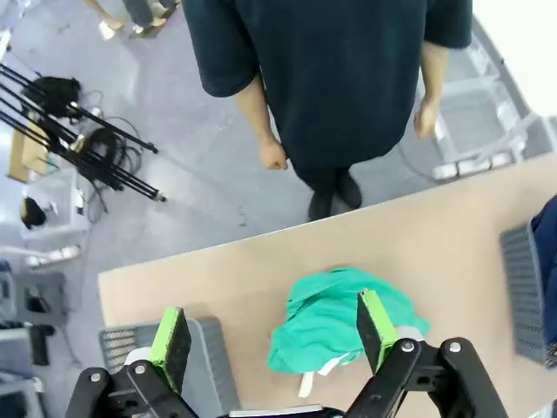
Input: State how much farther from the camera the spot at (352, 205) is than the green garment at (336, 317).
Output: 93.4 centimetres
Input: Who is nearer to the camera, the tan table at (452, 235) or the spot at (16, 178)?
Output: The tan table at (452, 235)
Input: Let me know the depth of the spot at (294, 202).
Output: 151.1 centimetres
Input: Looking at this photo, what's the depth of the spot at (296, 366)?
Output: 46.7 centimetres
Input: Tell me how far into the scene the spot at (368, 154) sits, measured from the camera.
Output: 74.3 centimetres
